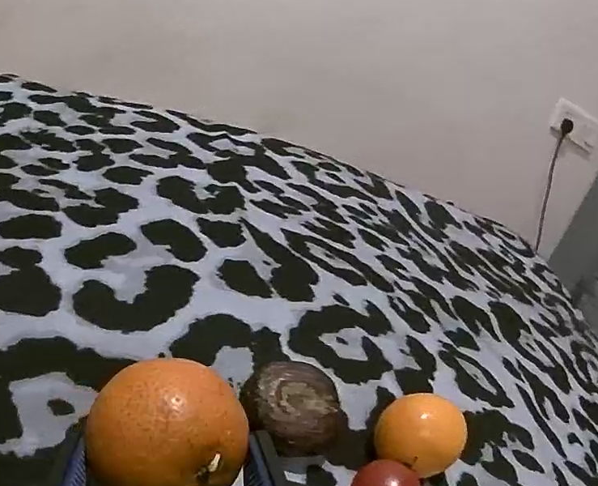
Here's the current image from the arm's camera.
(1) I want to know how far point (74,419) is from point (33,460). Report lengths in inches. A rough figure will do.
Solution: around 1 inch
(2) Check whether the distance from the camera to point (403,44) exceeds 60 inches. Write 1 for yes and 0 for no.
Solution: 0
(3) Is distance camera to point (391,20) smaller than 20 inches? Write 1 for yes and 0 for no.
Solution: 0
